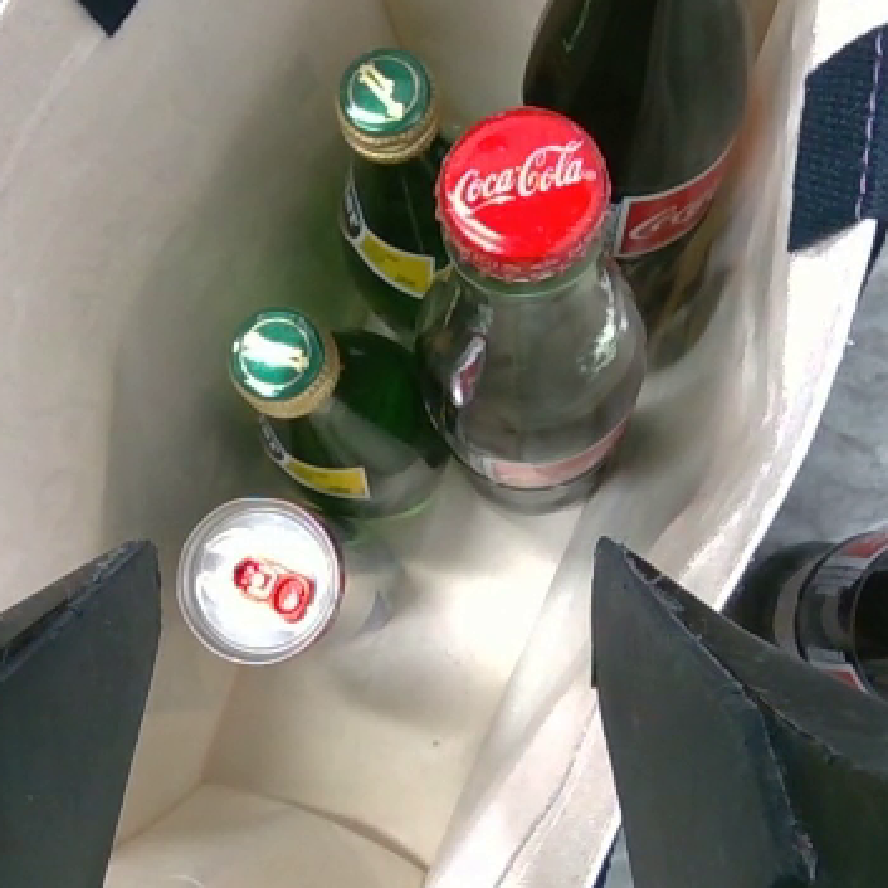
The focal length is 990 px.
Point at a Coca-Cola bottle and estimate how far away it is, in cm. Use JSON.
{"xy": [640, 51], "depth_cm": 22.4}
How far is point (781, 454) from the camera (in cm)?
17.4
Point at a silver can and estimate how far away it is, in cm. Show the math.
Pixel: (275, 579)
Edge pixels: (288, 504), (288, 657)
Size in the image = 657 - 504 = 153 px
Actual size ~ 4.7 cm
Distance = focal length * actual size / size in the image = 990 * 4.7 / 153 = 30.4 cm
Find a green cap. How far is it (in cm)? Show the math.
Pixel: (388, 106)
Edge pixels: (388, 49), (388, 162)
Size in the image = 162 - 49 = 113 px
Actual size ~ 3.0 cm
Distance = focal length * actual size / size in the image = 990 * 3.0 / 113 = 26.3 cm
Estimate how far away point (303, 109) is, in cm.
32.5
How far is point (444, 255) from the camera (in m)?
0.332
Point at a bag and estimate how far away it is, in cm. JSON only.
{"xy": [388, 818], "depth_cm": 41.4}
